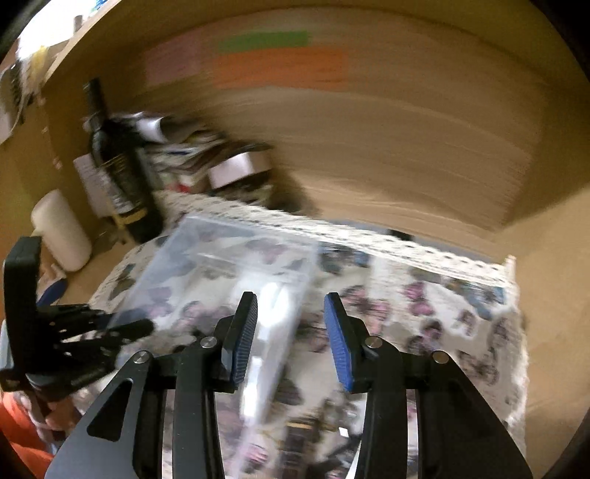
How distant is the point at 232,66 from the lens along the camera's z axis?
261 mm

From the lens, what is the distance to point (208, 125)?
0.348 m

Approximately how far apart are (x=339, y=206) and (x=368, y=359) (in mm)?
329

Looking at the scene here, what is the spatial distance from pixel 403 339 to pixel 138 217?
40.5 cm

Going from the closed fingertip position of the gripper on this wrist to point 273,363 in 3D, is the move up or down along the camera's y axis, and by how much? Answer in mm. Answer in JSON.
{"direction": "down", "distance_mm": 70}

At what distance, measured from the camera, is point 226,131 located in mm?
349

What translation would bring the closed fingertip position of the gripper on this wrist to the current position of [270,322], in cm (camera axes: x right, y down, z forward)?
(-1.9, 3.5, 7.1)

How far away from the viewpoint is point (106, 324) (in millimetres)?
155

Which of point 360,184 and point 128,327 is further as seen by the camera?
point 360,184

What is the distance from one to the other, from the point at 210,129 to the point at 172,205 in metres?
0.150

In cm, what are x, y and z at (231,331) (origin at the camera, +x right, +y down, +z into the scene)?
(-2.3, 3.4, 8.2)

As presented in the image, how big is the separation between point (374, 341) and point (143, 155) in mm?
358

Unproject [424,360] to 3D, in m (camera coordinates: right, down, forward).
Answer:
(0.050, 0.042, 0.065)

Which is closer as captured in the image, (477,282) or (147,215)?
(477,282)

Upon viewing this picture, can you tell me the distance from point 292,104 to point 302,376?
13.52 inches

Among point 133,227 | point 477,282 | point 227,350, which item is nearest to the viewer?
point 227,350

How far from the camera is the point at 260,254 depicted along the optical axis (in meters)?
0.299

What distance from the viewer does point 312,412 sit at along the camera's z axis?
0.553ft

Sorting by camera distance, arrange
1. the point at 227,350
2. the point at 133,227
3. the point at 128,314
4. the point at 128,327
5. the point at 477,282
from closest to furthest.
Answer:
the point at 227,350, the point at 128,327, the point at 128,314, the point at 477,282, the point at 133,227

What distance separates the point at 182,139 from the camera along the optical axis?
12.23 inches

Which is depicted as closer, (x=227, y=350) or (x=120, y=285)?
(x=227, y=350)

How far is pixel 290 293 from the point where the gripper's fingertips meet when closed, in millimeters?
90

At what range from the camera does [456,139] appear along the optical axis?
225mm

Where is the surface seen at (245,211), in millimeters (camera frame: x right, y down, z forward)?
(-62, -47, 314)

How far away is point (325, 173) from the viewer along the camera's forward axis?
0.347 meters

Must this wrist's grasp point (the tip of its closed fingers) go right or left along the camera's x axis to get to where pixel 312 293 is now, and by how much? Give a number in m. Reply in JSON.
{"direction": "right", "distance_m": 0.026}

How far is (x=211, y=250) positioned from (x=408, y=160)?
30.7 centimetres
